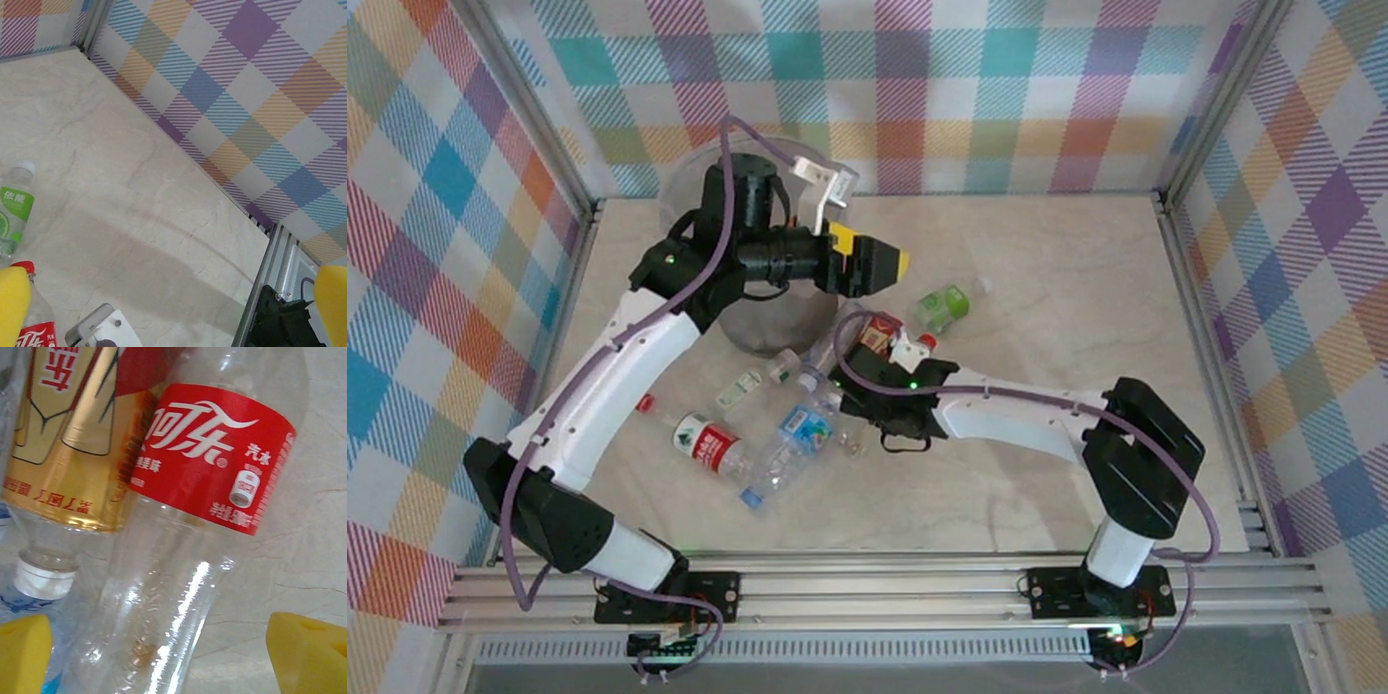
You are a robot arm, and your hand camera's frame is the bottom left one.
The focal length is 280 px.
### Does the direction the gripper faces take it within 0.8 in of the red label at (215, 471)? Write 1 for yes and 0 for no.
0

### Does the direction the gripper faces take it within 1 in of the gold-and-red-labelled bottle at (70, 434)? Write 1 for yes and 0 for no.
0

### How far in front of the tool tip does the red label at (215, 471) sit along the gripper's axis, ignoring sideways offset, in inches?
1.2 in ahead.

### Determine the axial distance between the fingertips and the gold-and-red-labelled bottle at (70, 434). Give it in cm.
Estimated 5.3 cm.

